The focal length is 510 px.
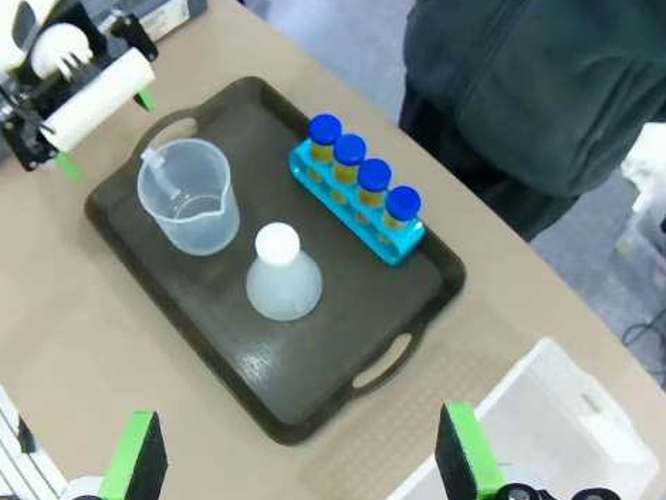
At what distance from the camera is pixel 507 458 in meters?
0.522

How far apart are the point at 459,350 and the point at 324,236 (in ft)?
0.668

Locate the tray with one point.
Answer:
[266,398]

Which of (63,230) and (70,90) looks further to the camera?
(63,230)

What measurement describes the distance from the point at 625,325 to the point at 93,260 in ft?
5.136

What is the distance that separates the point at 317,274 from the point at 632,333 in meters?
1.381

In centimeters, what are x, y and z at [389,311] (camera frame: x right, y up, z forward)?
(6.4, -6.9, 57.6)

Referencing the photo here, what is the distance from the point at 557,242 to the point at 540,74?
1.204 m

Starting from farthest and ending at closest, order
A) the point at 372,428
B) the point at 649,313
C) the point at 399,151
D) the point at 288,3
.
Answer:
the point at 288,3
the point at 649,313
the point at 399,151
the point at 372,428

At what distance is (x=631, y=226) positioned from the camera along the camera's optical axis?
4.930 ft

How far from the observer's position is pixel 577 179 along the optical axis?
59.3 cm

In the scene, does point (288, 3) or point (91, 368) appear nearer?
point (91, 368)

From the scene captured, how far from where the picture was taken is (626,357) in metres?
0.569

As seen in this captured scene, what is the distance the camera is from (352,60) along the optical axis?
6.010 feet

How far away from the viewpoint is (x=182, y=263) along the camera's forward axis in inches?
23.01

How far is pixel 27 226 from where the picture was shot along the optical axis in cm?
59.7

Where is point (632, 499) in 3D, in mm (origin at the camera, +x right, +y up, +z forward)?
(343, -273, 464)

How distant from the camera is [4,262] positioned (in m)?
0.579
